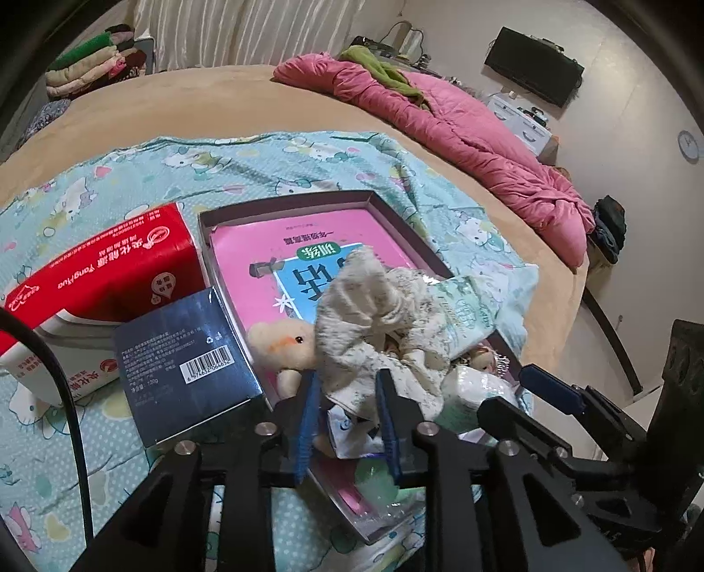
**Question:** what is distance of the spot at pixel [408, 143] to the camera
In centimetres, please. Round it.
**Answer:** 63 cm

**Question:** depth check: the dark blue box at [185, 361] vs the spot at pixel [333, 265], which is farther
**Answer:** the spot at pixel [333, 265]

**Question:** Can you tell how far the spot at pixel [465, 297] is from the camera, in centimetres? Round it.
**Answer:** 20 cm

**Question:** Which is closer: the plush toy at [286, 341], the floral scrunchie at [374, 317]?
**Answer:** the floral scrunchie

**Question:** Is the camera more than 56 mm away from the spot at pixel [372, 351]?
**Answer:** yep

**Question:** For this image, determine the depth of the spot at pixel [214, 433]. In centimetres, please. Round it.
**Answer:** 13 cm

